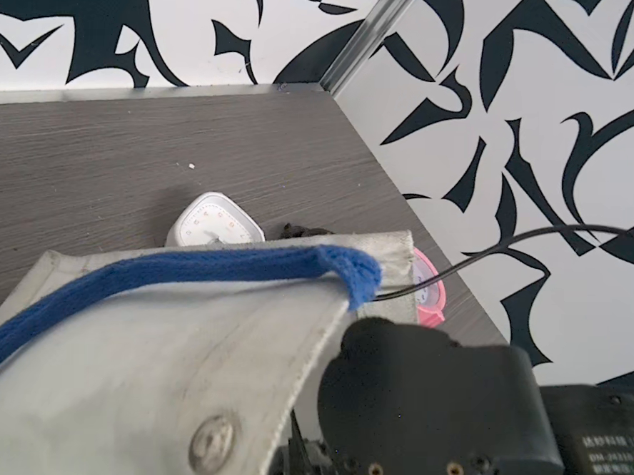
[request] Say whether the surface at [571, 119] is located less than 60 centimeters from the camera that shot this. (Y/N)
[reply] N
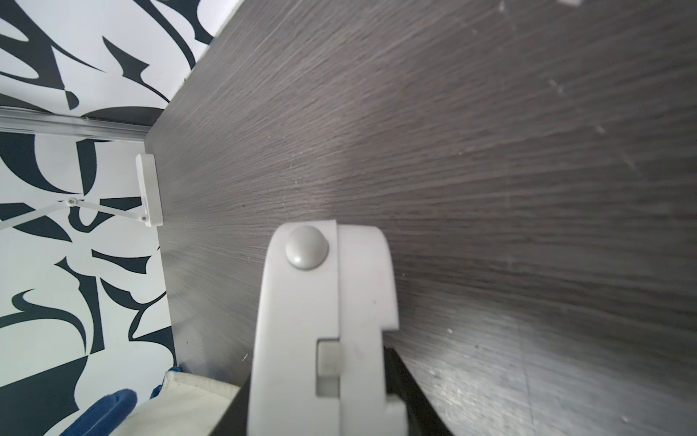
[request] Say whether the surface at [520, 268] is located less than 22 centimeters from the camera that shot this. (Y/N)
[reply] Y
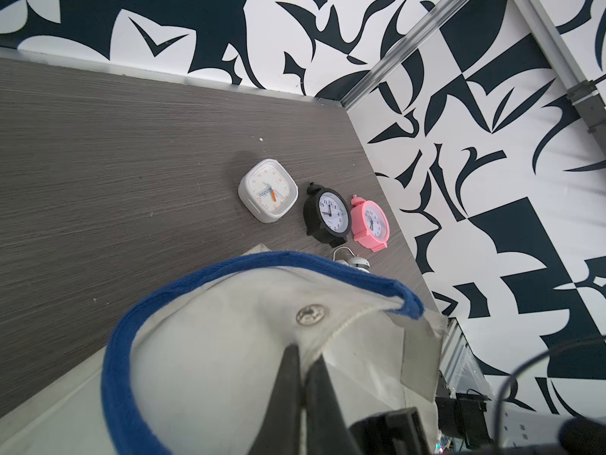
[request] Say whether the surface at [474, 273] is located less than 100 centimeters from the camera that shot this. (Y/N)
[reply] Y
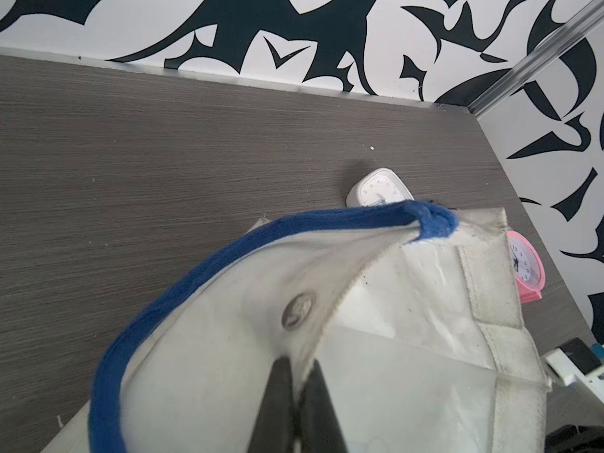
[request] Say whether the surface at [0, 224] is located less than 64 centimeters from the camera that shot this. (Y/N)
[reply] Y
